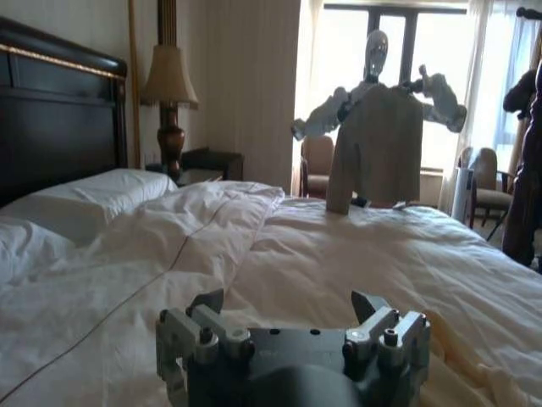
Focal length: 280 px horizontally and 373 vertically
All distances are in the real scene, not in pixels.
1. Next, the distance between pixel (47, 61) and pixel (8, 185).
approximately 0.5 m
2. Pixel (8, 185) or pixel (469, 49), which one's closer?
pixel (8, 185)
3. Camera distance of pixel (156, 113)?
approximately 2.3 m
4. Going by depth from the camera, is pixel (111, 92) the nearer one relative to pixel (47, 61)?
no
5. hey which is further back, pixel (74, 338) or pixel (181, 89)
pixel (181, 89)
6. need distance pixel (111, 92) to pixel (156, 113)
approximately 0.6 m
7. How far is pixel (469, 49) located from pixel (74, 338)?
approximately 5.2 m
